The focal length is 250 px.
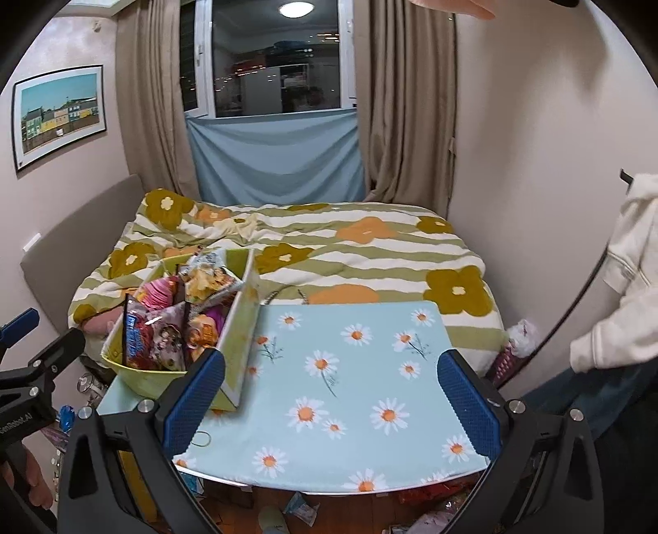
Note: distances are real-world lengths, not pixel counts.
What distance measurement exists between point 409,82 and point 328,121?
0.574m

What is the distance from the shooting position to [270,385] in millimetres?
405

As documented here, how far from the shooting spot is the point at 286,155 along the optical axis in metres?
1.509

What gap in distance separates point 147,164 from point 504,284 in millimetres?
2204

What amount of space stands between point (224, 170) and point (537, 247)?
6.061 feet

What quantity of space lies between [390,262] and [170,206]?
1.139 meters

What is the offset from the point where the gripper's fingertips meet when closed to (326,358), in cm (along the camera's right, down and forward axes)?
(-0.7, 10.9, 32.1)

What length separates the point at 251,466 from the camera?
11.23 inches

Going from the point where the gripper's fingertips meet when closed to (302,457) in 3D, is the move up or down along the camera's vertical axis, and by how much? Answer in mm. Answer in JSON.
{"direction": "down", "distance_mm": 224}

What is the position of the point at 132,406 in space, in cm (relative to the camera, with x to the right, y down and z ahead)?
(-37.9, 24.3, 32.8)

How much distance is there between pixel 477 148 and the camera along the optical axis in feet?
3.360

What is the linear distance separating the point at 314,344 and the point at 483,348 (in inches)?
21.96

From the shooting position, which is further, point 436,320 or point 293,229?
point 293,229

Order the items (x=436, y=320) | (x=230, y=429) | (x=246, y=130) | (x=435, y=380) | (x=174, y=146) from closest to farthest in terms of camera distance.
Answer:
(x=230, y=429), (x=435, y=380), (x=436, y=320), (x=174, y=146), (x=246, y=130)

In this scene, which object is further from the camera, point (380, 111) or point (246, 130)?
point (246, 130)

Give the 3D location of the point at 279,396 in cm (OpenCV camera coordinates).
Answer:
(-8.4, 19.7, 38.9)

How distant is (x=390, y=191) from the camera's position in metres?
1.447

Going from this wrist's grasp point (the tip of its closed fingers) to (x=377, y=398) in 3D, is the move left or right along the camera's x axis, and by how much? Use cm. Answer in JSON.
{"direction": "right", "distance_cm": 7.9}

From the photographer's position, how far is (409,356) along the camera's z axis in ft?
1.453

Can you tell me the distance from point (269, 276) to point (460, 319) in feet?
2.208

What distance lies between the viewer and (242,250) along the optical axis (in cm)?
51.8

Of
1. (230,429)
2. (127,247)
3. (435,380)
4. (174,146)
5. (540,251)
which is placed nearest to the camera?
(230,429)

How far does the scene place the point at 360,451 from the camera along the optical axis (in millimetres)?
308

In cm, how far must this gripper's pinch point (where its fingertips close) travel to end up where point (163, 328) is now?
30.3

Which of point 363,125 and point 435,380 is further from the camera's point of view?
point 363,125

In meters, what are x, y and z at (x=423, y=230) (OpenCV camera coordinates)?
(0.464, -0.246, 1.173)

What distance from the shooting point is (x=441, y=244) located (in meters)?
1.061
